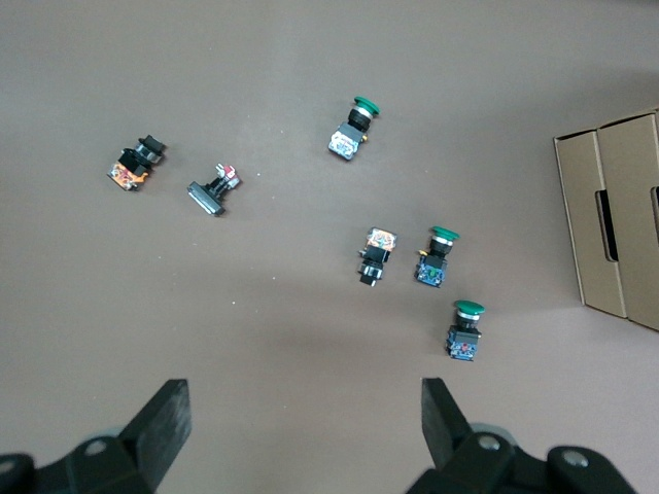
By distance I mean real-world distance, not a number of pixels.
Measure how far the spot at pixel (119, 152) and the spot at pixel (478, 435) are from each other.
~57.8 centimetres
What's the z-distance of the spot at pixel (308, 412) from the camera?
~58.1 centimetres
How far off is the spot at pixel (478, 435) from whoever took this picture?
~11.1 centimetres
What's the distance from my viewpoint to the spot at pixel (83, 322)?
~56.9 centimetres
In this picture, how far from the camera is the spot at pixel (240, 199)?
~55.2 centimetres
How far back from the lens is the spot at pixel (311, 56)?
~53.4 centimetres
